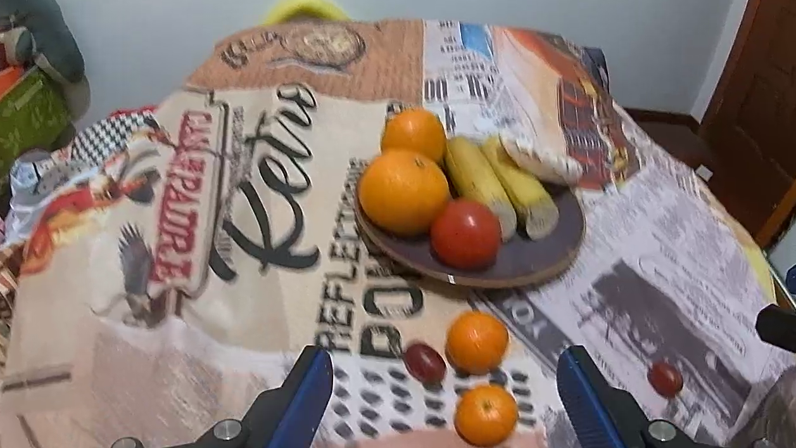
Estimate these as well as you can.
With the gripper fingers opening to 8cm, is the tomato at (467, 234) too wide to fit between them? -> No.
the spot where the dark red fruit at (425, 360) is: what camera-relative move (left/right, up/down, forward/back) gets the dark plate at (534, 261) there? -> Left: 7.9cm / down: 5.6cm / back: 7.0cm.
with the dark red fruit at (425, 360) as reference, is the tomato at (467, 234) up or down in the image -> Up.
